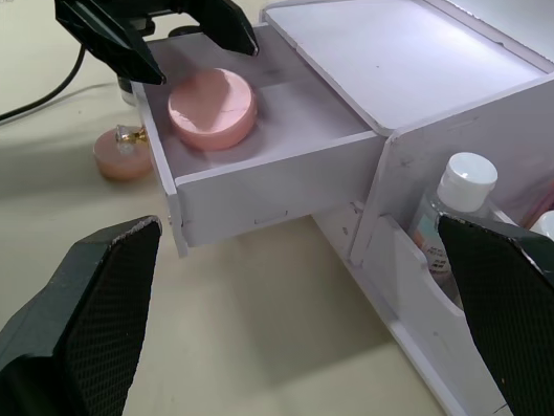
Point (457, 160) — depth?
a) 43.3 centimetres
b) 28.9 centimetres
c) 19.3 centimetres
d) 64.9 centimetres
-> c
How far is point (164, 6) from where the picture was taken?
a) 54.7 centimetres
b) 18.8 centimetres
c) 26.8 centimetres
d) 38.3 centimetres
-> c
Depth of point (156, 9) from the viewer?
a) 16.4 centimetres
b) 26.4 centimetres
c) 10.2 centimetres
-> b
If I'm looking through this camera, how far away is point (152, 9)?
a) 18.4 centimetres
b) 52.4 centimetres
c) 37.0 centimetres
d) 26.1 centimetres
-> d
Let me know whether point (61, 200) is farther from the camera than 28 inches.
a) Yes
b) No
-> b
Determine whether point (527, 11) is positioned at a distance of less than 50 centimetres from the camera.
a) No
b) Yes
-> b
